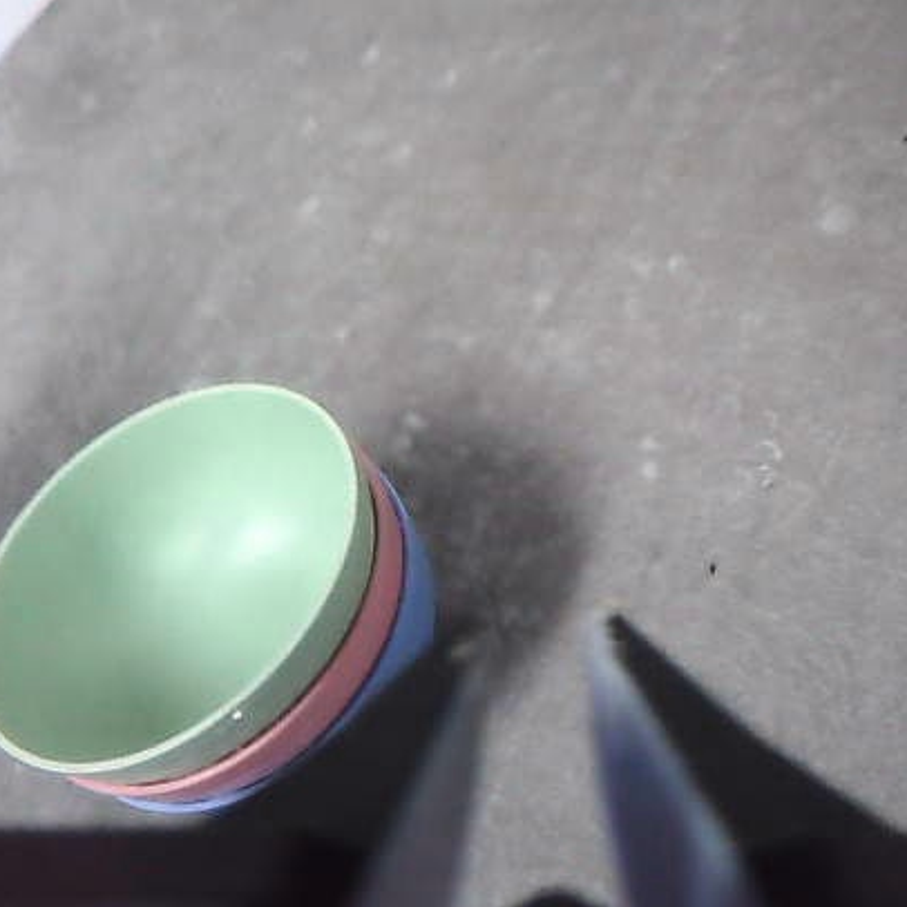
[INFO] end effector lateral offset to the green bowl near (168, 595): 154 mm left
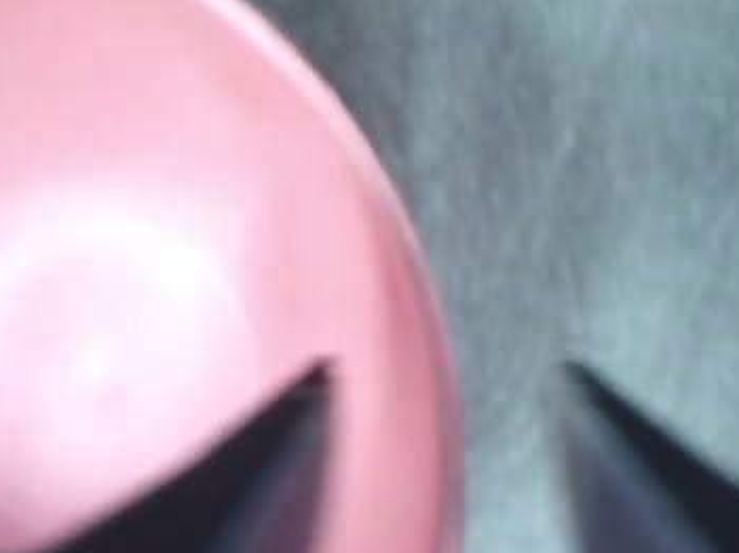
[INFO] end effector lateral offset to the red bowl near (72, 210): 73 mm left
